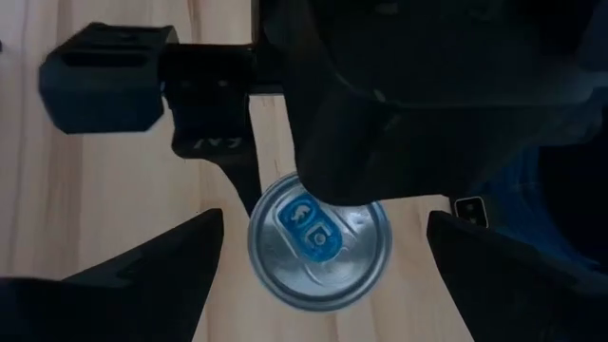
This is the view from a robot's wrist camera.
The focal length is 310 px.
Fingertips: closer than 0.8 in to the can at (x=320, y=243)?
yes
